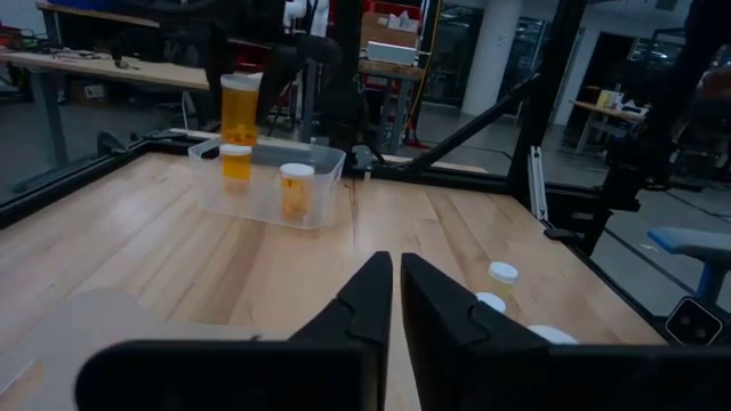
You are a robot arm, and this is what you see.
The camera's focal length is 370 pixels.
**Where along the depth axis is the point at (218, 271), counting from the camera?**
400 mm

**Determine whether the point at (77, 135) is located at a distance greater than 1000 mm from the camera. Reply YES or NO.**
YES

**Which of the two, the point at (259, 215) or the point at (83, 111), is further from the camera?**
The point at (83, 111)

**At what distance from the camera does the point at (565, 26) appear?**
648 mm

**Estimate the distance between the camera and the point at (570, 45).**
659 mm

